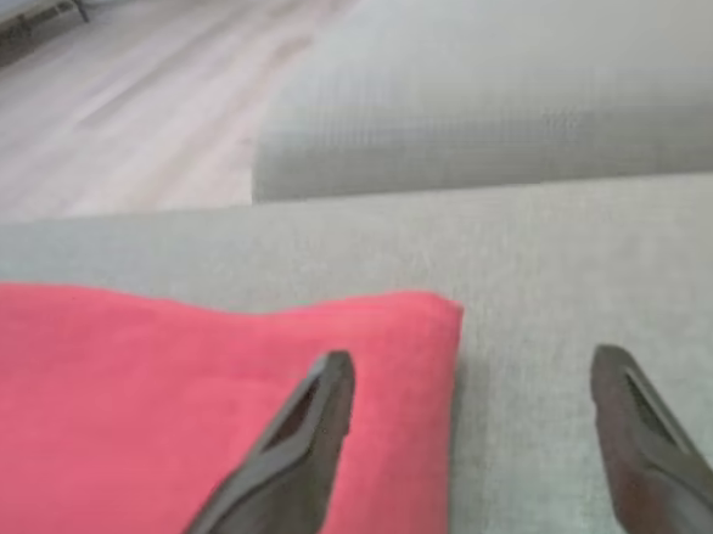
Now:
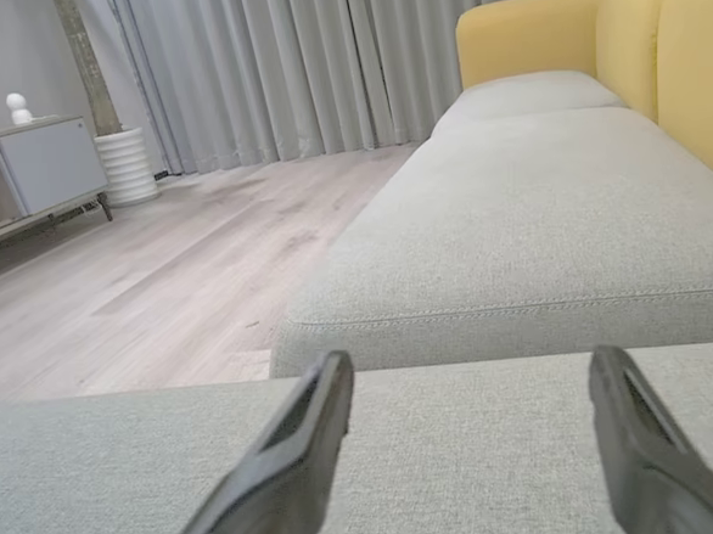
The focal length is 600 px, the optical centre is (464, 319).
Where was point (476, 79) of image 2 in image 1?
out of view
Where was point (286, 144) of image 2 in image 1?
out of view
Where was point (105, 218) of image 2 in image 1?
[81, 19]
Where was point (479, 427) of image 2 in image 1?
[510, 280]
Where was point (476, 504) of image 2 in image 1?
[507, 398]
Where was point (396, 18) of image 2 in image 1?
out of view
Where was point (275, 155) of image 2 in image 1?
out of view
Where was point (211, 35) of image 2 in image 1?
out of view
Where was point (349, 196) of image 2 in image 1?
out of view
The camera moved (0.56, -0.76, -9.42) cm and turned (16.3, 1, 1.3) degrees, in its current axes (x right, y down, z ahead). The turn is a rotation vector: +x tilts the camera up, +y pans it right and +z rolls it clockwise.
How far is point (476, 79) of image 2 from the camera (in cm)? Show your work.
In image 1: out of view, so can't triangulate
Estimated depth ~ 276.3 cm
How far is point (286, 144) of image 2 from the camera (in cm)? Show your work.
In image 1: out of view, so can't triangulate
Estimated depth ~ 360.0 cm
